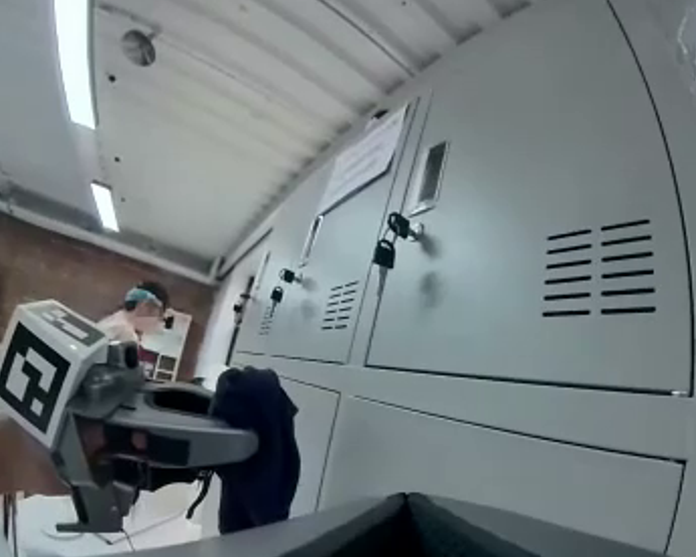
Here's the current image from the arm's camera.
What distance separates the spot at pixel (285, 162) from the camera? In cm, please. About 248.6 centimeters from the camera.
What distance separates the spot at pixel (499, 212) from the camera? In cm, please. About 23.1 centimeters from the camera.
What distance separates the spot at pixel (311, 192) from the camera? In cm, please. About 73.1 centimeters from the camera.
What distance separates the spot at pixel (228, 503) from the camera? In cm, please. About 19.2 centimeters from the camera.
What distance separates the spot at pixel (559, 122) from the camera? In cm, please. About 21.4 centimeters from the camera.
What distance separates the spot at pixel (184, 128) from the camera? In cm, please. About 230.1 centimeters from the camera.
